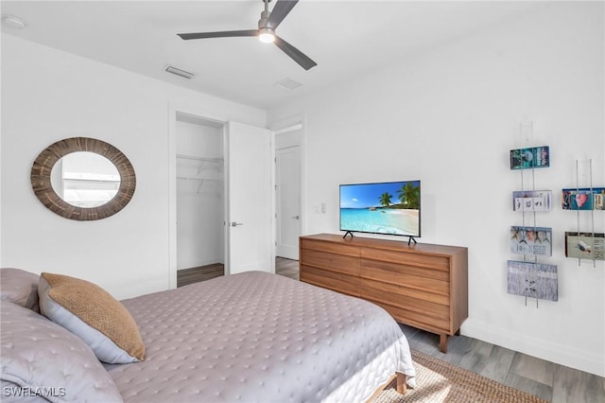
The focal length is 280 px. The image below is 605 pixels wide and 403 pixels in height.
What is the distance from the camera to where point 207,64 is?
3.02 m

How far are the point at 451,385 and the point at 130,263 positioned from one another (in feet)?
10.6

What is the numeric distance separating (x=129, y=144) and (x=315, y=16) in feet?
7.85

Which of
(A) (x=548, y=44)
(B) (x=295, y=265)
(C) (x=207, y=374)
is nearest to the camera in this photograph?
(C) (x=207, y=374)

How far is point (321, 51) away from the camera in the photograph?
2.77 metres

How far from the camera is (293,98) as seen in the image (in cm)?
406

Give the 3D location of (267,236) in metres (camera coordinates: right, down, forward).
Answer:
(-0.55, 0.53, 4.33)

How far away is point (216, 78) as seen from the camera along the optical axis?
3.37 meters

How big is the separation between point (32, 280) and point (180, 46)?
2273 millimetres

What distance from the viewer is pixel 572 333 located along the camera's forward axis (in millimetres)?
2078

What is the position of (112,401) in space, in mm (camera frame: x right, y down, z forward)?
(-583, 612, 855)

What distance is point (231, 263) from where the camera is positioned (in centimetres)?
384

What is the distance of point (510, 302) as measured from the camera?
2.34m

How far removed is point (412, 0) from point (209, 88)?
256cm

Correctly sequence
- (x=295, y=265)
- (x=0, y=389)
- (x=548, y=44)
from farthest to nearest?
(x=295, y=265), (x=548, y=44), (x=0, y=389)

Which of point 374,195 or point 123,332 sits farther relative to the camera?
point 374,195

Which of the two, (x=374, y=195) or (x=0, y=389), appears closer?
(x=0, y=389)

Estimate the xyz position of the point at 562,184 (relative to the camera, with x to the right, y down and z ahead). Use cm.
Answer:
(196, -12, 210)

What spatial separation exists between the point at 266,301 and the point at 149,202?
224cm

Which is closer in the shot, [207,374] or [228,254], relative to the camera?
[207,374]

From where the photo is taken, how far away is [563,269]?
2.11 meters

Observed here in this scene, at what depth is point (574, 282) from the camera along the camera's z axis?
2.07 metres

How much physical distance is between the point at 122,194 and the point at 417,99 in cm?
331
